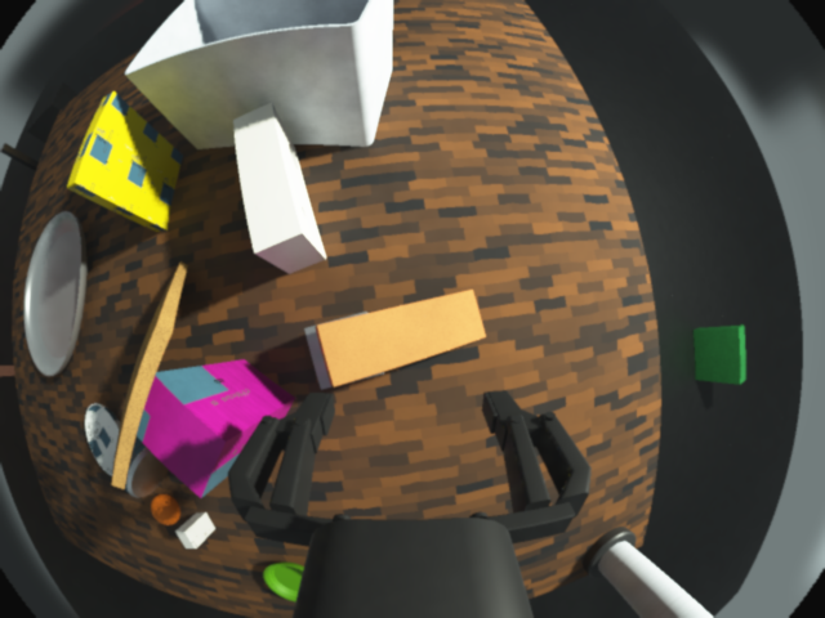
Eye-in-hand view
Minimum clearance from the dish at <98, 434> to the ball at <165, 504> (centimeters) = 6
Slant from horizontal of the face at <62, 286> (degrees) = 0
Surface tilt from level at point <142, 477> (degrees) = 90
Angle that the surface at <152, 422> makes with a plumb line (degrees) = 90
